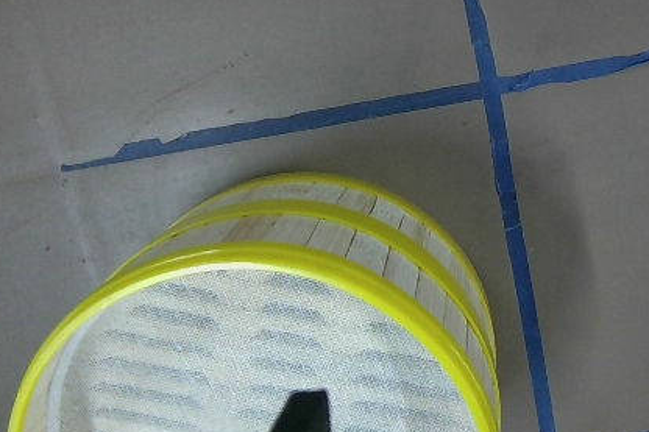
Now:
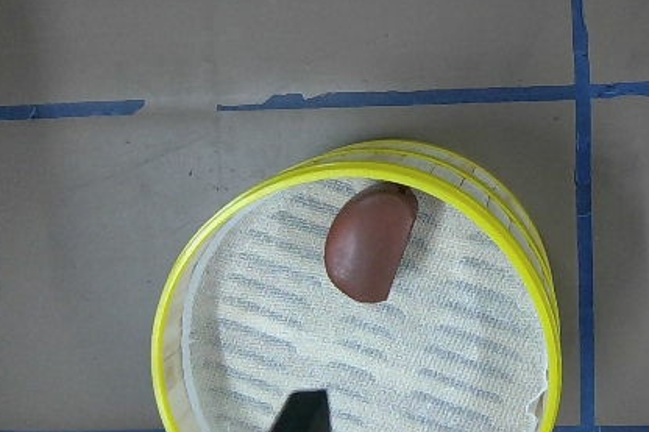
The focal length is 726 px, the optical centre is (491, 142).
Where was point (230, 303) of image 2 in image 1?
[105, 415]
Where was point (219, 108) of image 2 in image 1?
[63, 169]
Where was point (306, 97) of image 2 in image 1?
[164, 141]
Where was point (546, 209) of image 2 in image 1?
[469, 227]
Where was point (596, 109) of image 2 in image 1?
[509, 106]
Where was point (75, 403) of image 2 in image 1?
out of view
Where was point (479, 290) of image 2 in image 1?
[394, 357]
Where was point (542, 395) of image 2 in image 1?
out of view
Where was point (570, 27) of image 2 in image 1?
[463, 14]
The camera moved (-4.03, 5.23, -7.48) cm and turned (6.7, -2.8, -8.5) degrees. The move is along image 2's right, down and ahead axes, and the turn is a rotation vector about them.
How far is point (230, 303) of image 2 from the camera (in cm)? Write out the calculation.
In image 1: (105, 415)
Lens distortion: small
Corrected for the turn = (105, 415) rotated by (-6.7, 2.8, 8.5) degrees = (90, 447)
Shift in y = 447 − 303 = 144 px
Pixels from centre = 447 − 142 = 305 px
Depth = (focal length × move down − pixels from centre × move ahead) / shift = (726 × 5.23 − 305 × (-7.48)) / 144 = (3796.98 − (-2281.4)) / 144 = 6078.38 / 144 = 42.2 cm
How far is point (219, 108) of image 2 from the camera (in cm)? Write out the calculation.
In image 1: (63, 169)
Lens distortion: small
Corrected for the turn = (63, 169) rotated by (-6.7, 2.8, 8.5) degrees = (102, 193)
Shift in x = 102 − 219 = -117 px
Pixels from centre = 102 − 491 = -389 px
Depth = (focal length × move right − pixels from centre × move ahead) / shift = (726 × (-4.03) − (-389) × (-7.48)) / (-117) = (-2925.78 − 2909.72) / (-117) = -5835.5 / (-117) = 49.9 cm
